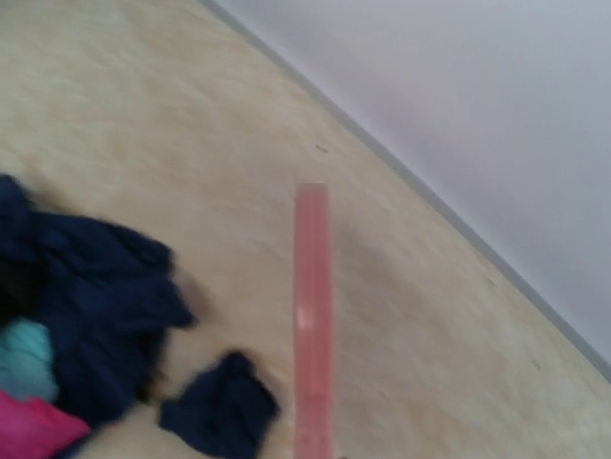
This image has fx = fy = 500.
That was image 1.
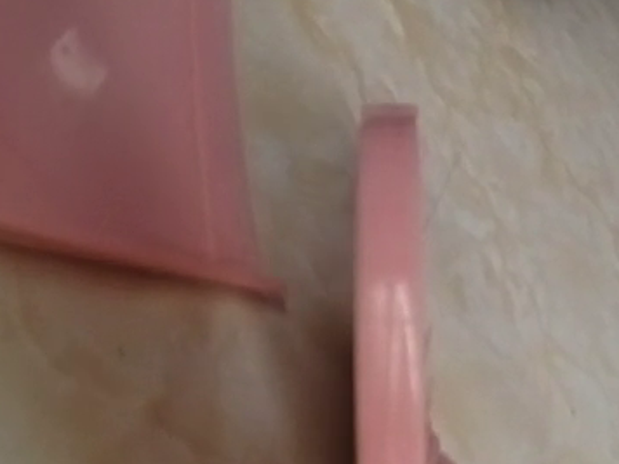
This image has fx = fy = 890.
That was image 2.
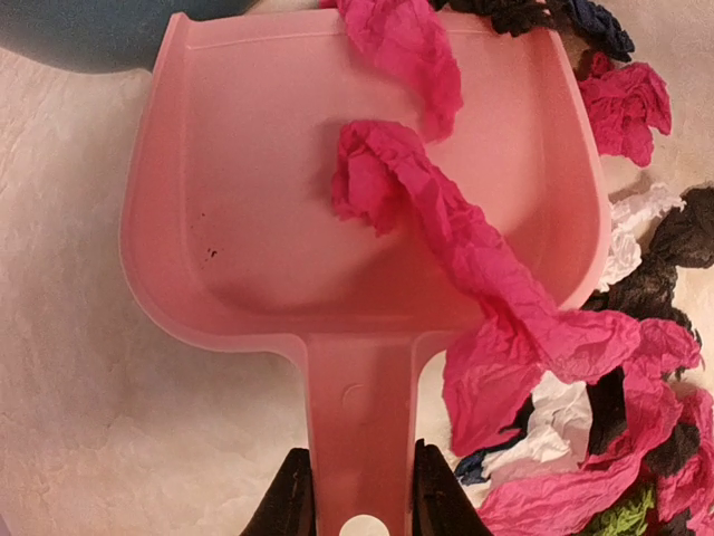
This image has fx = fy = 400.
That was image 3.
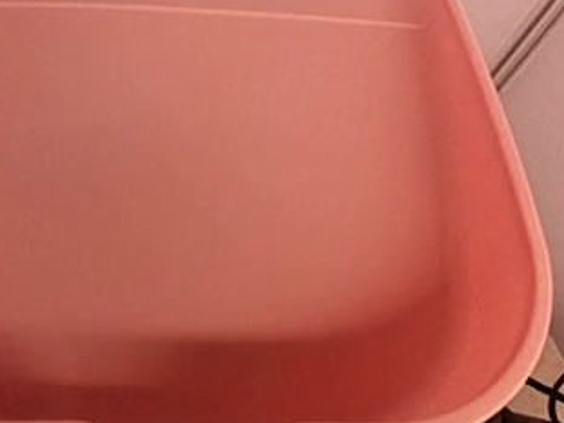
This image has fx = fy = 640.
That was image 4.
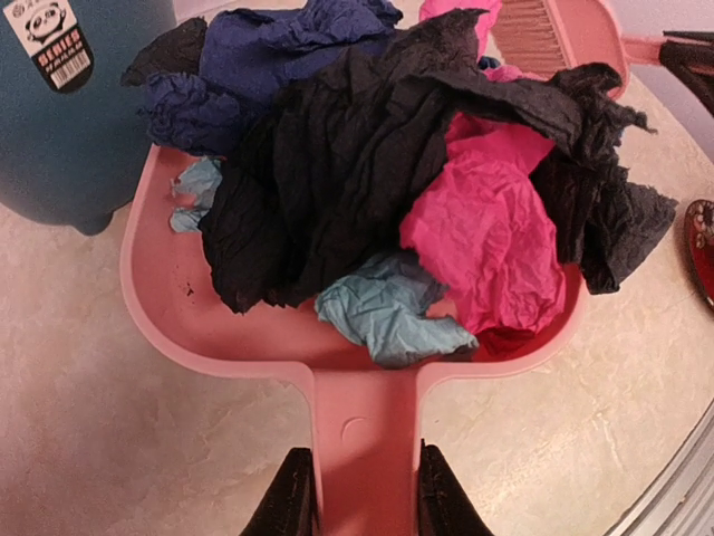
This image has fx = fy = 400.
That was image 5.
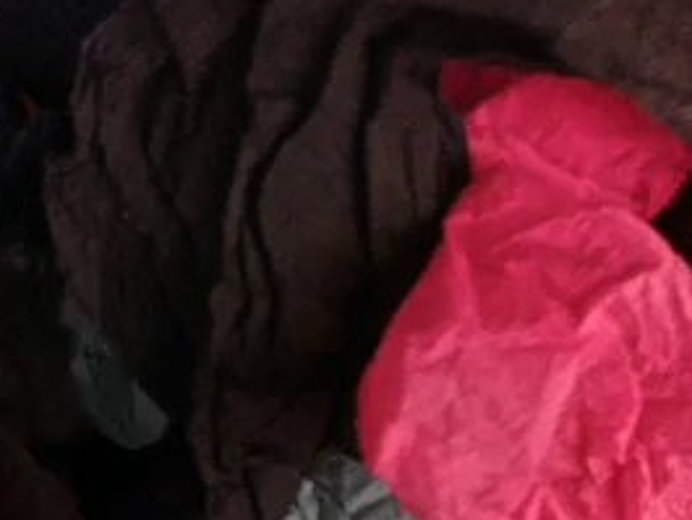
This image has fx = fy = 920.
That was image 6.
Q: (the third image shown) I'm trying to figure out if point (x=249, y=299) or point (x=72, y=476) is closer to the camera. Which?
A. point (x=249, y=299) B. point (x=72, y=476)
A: A. point (x=249, y=299)
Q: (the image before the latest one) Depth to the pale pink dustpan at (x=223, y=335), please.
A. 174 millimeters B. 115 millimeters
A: B. 115 millimeters
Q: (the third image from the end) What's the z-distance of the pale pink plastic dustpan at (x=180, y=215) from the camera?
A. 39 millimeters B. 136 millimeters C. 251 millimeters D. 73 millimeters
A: B. 136 millimeters
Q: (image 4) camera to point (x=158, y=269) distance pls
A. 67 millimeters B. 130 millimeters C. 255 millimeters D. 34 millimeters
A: B. 130 millimeters
